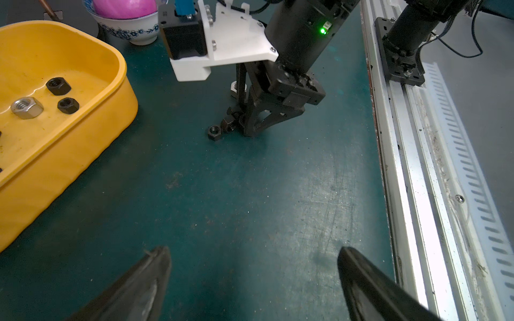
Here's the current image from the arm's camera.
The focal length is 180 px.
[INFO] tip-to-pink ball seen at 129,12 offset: left: 0.167 m; up: 0.140 m; forward: 0.234 m
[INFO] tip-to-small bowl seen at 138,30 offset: left: 0.169 m; up: 0.123 m; forward: 0.250 m
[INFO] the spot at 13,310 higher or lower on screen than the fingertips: lower
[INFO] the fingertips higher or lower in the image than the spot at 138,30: lower
